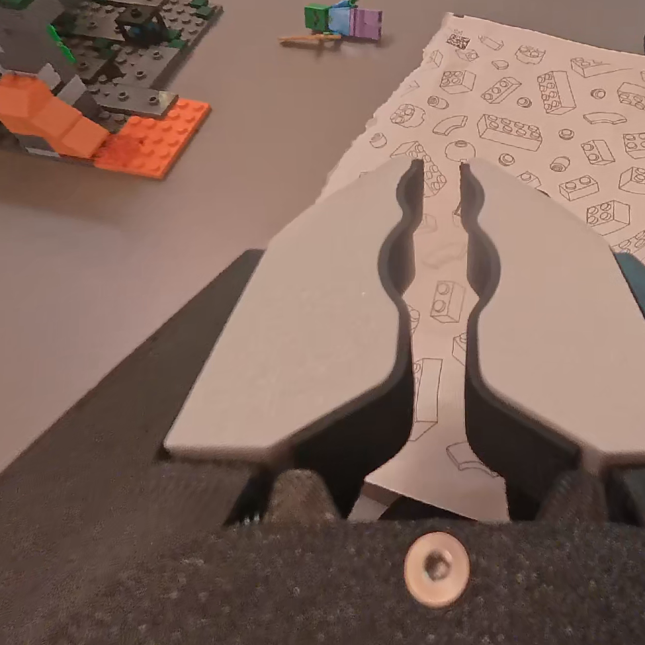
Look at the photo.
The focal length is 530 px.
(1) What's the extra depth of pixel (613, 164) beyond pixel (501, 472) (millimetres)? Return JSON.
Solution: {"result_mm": 121}
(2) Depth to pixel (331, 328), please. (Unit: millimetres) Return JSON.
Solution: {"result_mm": 83}
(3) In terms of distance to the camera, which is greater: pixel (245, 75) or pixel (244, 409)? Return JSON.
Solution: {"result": "pixel (245, 75)"}
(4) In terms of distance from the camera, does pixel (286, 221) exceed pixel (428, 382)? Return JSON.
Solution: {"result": true}
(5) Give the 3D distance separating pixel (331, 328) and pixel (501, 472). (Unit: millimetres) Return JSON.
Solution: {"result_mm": 32}
